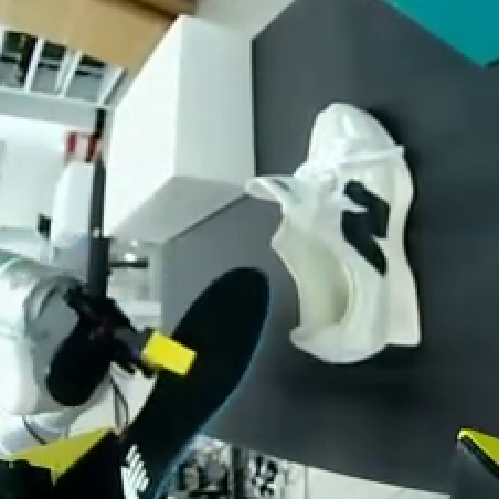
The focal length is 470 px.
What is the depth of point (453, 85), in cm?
43.5
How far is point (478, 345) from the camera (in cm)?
40.0
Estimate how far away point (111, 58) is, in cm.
345.4
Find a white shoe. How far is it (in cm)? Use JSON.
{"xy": [338, 239], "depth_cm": 43.1}
